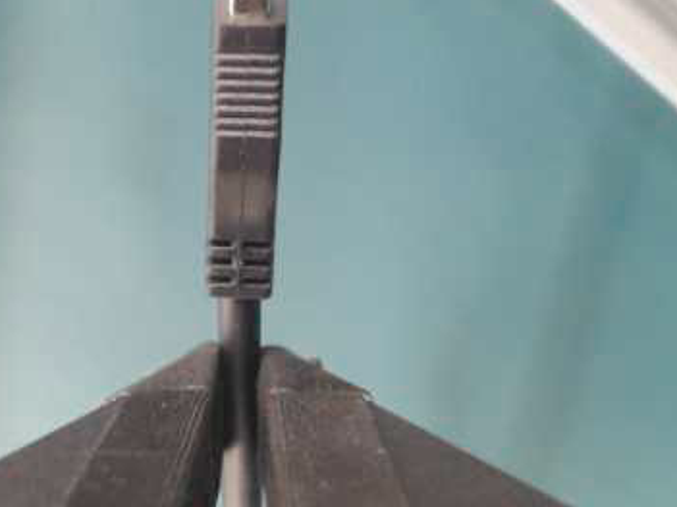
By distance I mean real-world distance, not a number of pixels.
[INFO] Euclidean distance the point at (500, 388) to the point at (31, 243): 0.146 meters
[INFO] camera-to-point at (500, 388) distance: 0.383 meters
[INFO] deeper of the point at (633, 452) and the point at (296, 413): The point at (633, 452)
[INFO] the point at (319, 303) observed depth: 0.367 meters
